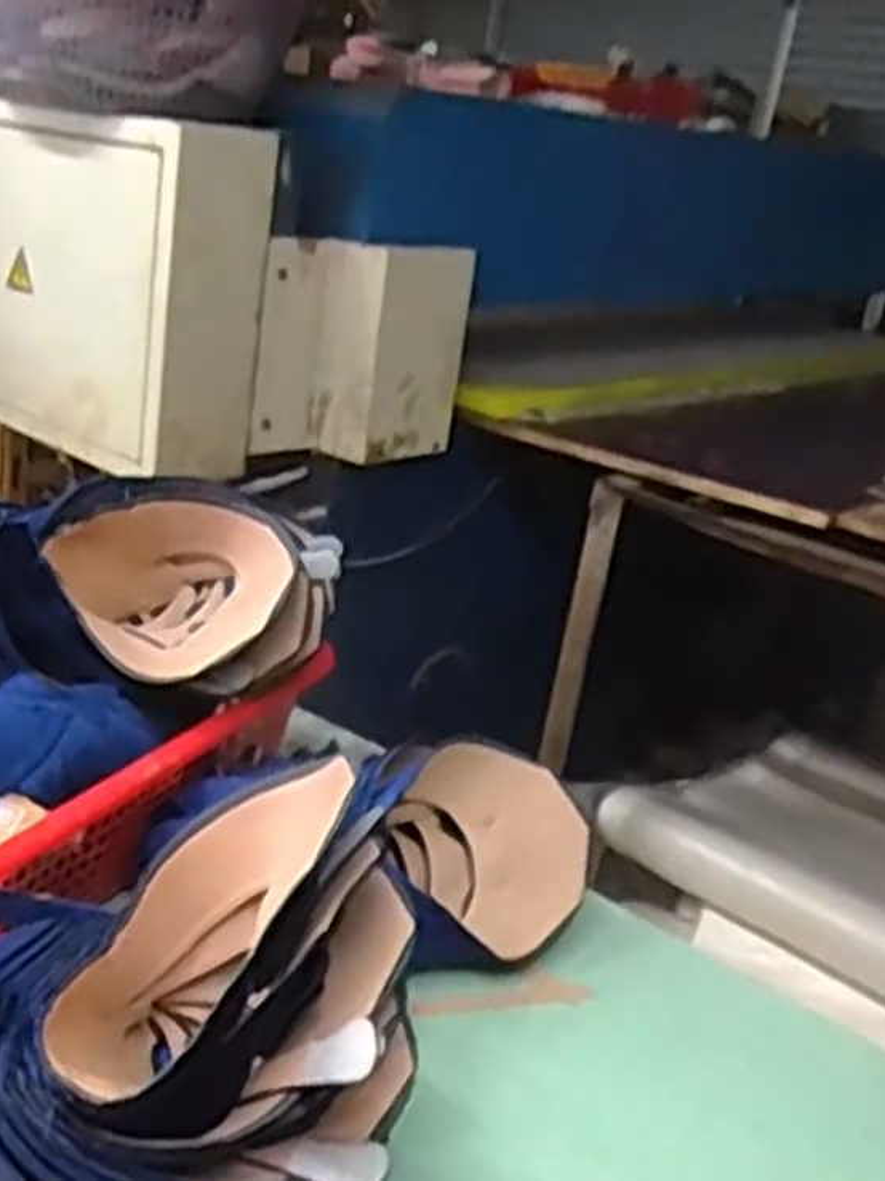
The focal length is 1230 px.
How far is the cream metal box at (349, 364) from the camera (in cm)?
140.7
